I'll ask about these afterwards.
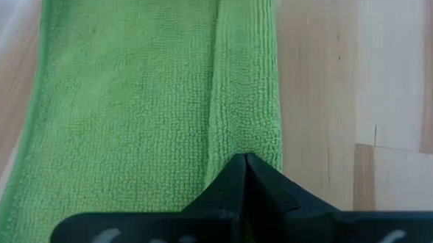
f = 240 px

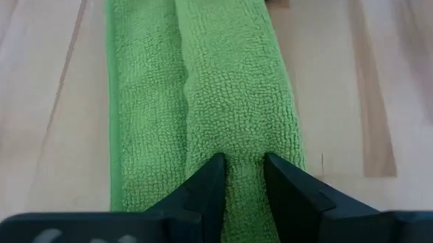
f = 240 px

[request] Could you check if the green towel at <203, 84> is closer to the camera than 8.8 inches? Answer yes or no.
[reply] yes
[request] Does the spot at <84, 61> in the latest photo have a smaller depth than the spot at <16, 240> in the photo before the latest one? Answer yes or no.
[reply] no
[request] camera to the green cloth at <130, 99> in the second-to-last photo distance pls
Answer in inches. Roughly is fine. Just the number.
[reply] 5
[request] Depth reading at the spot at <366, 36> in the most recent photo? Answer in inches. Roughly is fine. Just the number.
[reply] 5
